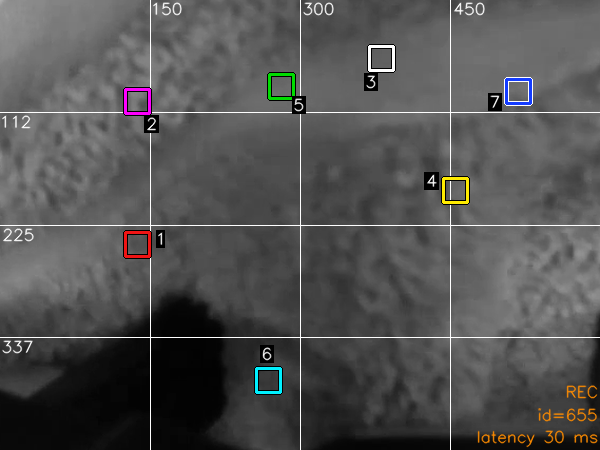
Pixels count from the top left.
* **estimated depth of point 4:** 108 mm
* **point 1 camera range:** 122 mm
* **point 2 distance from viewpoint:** 108 mm
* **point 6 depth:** 127 mm
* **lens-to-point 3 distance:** 103 mm
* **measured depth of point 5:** 108 mm
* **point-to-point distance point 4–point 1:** 50 mm
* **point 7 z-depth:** 103 mm
